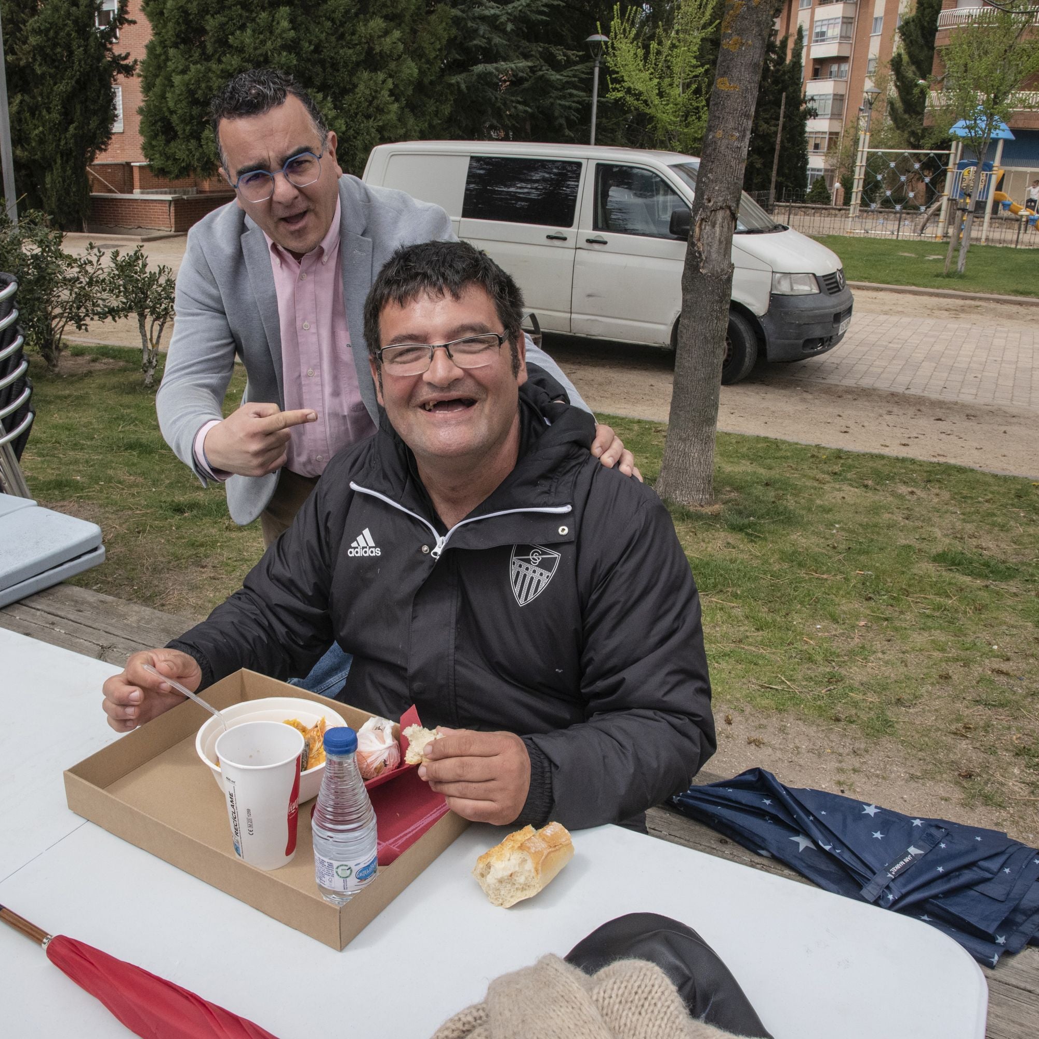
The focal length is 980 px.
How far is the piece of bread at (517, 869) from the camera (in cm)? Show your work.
Edge pixels: (484, 892), (568, 830)
Real size ≈ 14.7 cm
Size in pixels = √((568 - 484)² + (892 - 830)²) = 104 px
Distance from the camera = focal length · real size / size in pixels = 980 · 14.7 / 104 = 138.5 cm
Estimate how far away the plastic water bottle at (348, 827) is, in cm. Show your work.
Edge pixels: (339, 727), (343, 905)
Real size ≈ 23.9 cm
Size in pixels = √((343 - 339)² + (905 - 727)²) = 178 px
Distance from the camera = focal length · real size / size in pixels = 980 · 23.9 / 178 = 131.6 cm
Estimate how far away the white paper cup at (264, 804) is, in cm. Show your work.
Edge pixels: (262, 721), (262, 869)
Real size ≈ 21.3 cm
Size in pixels = 869 - 721 = 148 px
Distance from the camera = focal length · real size / size in pixels = 980 · 21.3 / 148 = 141.0 cm
